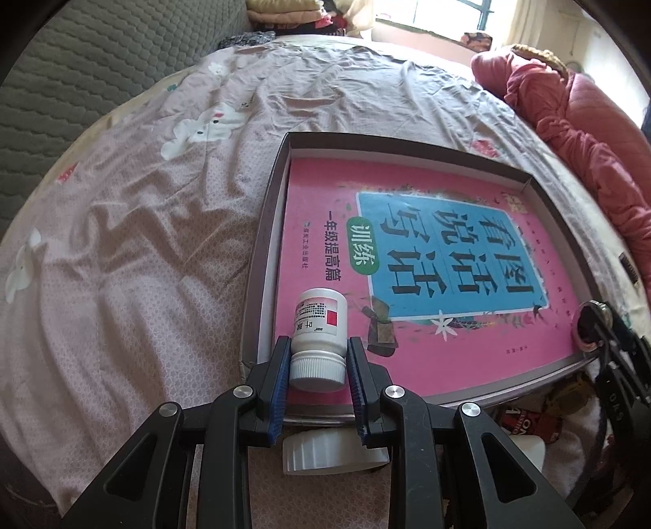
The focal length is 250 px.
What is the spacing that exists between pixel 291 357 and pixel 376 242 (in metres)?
0.104

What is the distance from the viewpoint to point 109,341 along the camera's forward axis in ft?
0.406

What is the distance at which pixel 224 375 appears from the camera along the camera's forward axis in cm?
12.7

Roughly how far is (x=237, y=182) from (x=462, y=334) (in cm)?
21.0

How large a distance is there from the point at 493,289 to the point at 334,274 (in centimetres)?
12.2

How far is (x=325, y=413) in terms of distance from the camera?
95 millimetres

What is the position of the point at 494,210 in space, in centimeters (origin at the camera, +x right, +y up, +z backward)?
(17.7, 6.9, -20.6)

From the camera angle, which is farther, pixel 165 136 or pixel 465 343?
pixel 165 136

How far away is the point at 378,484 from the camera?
3.88 inches

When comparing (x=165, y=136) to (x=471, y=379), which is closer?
(x=471, y=379)

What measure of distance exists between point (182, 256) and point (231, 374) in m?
0.097

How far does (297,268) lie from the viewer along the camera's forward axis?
15.9cm

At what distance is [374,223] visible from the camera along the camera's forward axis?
0.183 m

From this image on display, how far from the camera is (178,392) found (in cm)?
10.6

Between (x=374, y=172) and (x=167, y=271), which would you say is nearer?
(x=167, y=271)

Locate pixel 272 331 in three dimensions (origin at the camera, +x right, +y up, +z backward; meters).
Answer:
(-0.026, -0.029, -0.132)

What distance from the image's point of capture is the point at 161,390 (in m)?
0.110

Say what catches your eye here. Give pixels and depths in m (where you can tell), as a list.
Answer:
- pink book (326, 212): 0.186 m
- knob (588, 321)
- white lid (326, 454): 0.080 m
- wrinkled pink patterned sheet (155, 228): 0.175 m
- shallow grey box (407, 147): 0.214 m
- white pill bottle (320, 326): 0.109 m
